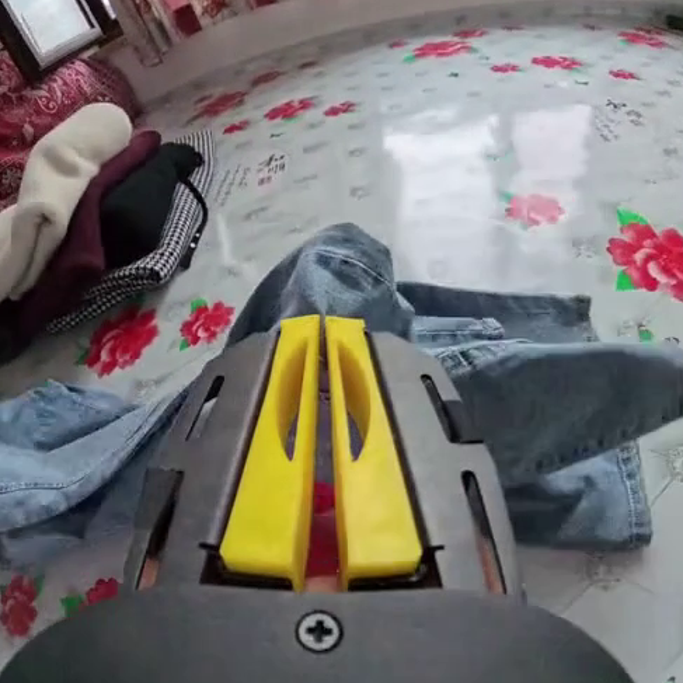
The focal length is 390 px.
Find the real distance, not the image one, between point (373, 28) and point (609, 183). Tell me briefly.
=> distance from point (373, 28) to point (609, 183) is roughly 43.2 inches
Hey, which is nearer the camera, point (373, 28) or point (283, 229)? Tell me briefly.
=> Comparing point (373, 28) and point (283, 229), the smaller distance from the camera belongs to point (283, 229).
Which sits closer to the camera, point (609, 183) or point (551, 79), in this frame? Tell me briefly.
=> In the depth comparison of point (609, 183) and point (551, 79), the closer one is point (609, 183).
